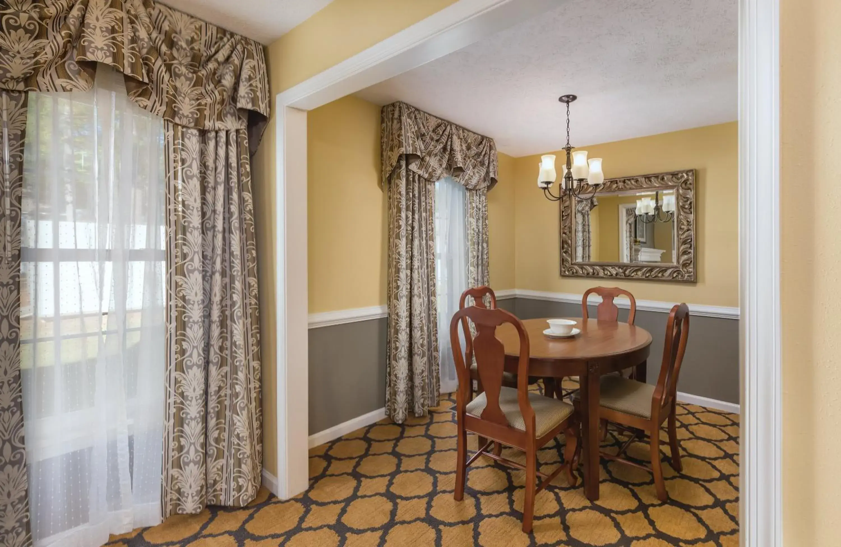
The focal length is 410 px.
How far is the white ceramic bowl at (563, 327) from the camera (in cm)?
262.5
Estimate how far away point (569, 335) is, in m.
2.68
